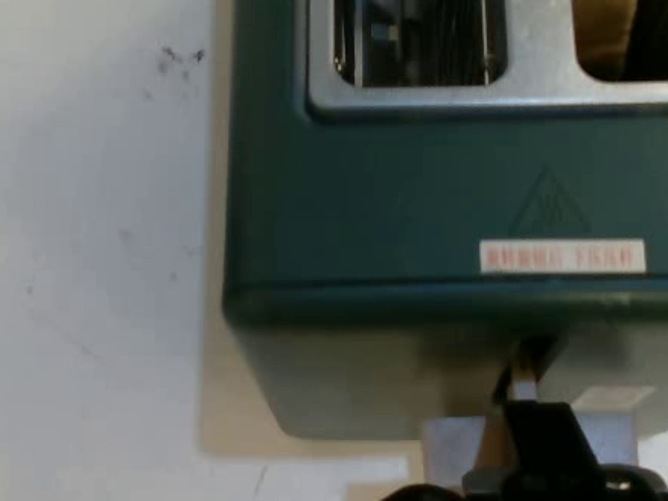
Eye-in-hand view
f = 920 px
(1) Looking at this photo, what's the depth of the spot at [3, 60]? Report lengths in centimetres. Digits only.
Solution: 37.9
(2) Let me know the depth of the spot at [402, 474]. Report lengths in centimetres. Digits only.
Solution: 31.5
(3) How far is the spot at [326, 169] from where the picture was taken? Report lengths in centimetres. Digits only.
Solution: 18.0
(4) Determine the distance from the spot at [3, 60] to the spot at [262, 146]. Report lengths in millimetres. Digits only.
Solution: 235
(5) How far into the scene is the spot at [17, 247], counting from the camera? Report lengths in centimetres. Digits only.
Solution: 35.2
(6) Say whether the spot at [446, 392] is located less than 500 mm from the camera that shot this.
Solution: Yep
